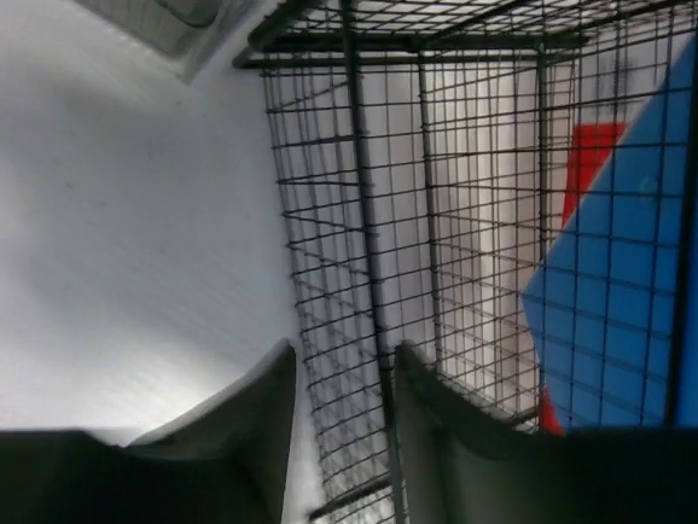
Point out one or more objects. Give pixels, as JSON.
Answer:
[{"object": "blue folder", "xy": [633, 284]}]

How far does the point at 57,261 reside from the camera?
191 mm

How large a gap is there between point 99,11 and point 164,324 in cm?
12.7

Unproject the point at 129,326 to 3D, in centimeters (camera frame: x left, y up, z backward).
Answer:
(9.7, -2.9, -20.8)

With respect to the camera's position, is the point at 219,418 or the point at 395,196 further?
the point at 395,196

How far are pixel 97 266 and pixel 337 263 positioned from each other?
0.112m

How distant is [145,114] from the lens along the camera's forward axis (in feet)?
0.649

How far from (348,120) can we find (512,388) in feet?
0.699

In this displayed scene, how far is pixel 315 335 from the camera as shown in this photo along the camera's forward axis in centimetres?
25.1

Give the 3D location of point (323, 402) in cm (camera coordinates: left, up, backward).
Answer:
(1.4, -7.8, -26.0)

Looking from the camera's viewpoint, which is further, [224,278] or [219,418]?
[224,278]

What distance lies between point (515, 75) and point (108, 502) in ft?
0.972

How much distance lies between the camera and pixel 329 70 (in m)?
0.230

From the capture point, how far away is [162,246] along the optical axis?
0.209 m

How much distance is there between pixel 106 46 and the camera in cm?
18.8

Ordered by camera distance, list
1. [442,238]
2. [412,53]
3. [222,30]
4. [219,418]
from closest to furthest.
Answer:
1. [219,418]
2. [222,30]
3. [412,53]
4. [442,238]

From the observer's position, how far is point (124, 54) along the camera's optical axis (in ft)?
0.627

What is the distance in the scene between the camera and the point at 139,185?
0.201 meters
